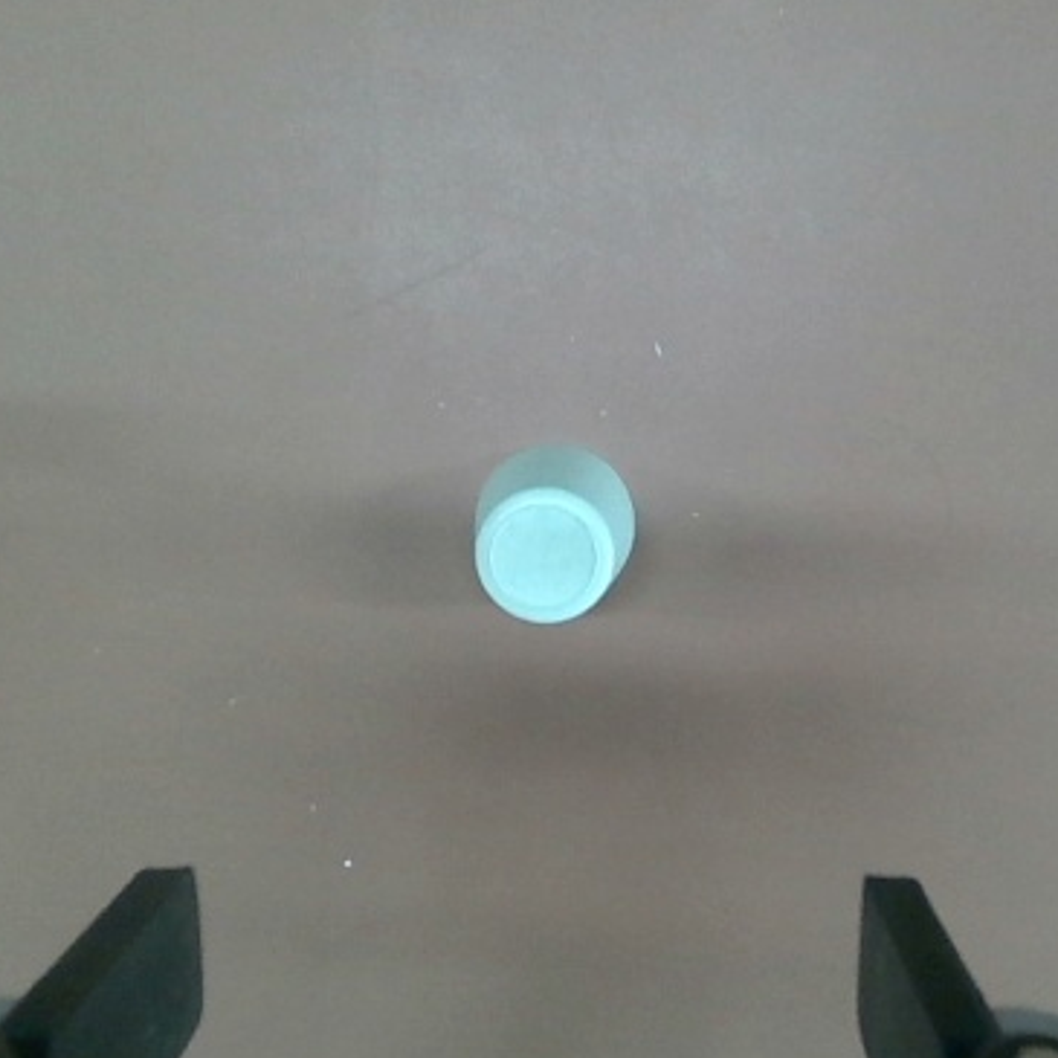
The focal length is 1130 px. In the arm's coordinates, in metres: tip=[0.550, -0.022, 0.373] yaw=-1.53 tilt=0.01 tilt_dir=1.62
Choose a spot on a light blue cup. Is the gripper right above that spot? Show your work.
Light blue cup: at (555, 526)
Spot straight below the gripper: (586, 557)
Gap right in the picture ~ -0.012 m
Gap up in the picture ~ 0.014 m
Picture right, in the arm's axes = (cos(yaw), sin(yaw)) = (cos(-1.53), sin(-1.53)) = (0.041, -0.999)
Picture up, in the arm's axes = (-sin(yaw), cos(yaw)) = (0.999, 0.041)
Move = gap right * picture right + gap up * picture up = -0.012 * (0.041, -0.999) + 0.014 * (0.999, 0.041) = (0.013, 0.013) m
Target = tip + move = (0.550, -0.022) + (0.013, 0.013) = (0.563, -0.009) m
Length of the move = sqrt(0.013**2 + 0.013**2) = 0.018 m
Lined up (within 0.02 m)? 0.018 < 0.02, so yes
